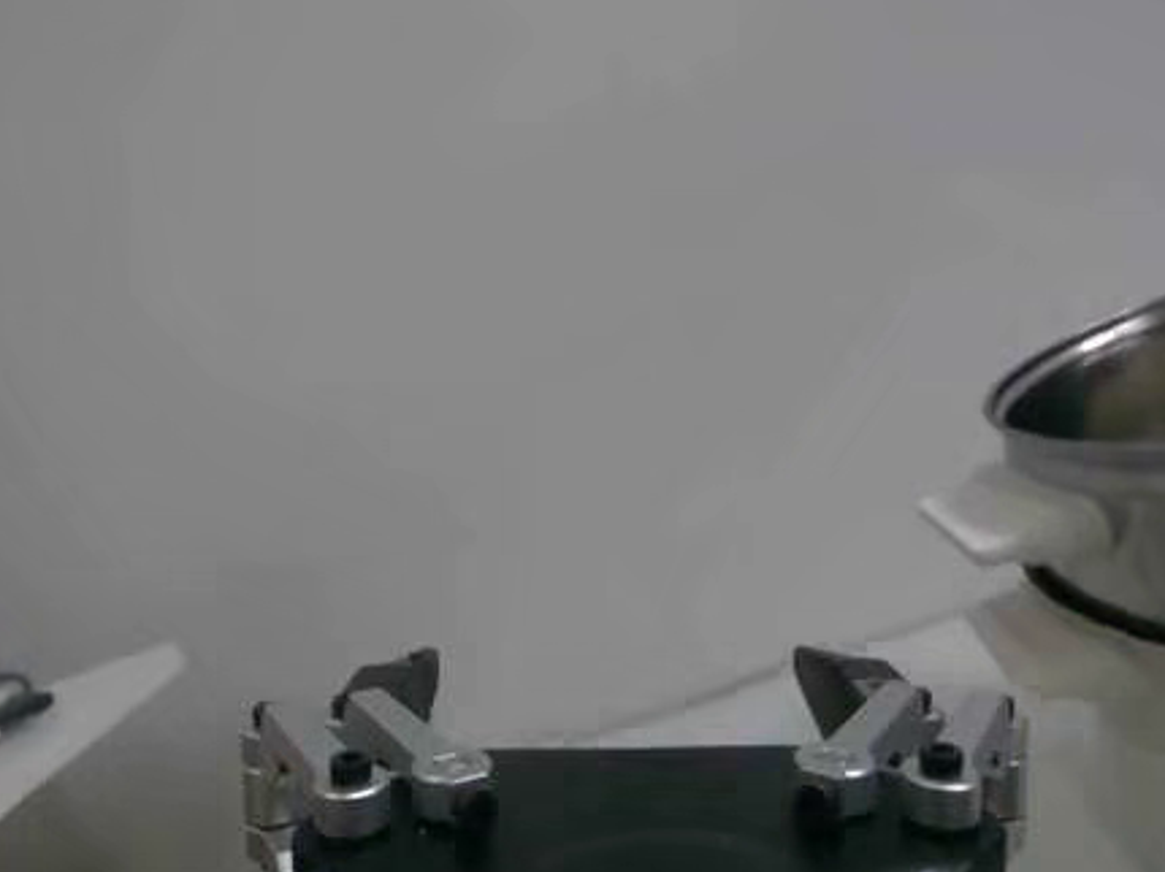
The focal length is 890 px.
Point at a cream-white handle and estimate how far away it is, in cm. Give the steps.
Position in the image: (1011, 521)
Endpoints: (928, 518), (1101, 509)
Apparent span = √((1101 − 928)² + (518 − 509)²) = 173 px
True span ≈ 6.7 cm
Distance = focal length × true span ÷ apparent span = 890 × 6.7 ÷ 173 = 34.5 cm
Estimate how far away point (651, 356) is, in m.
0.680
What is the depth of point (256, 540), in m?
0.732
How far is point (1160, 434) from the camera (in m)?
0.445
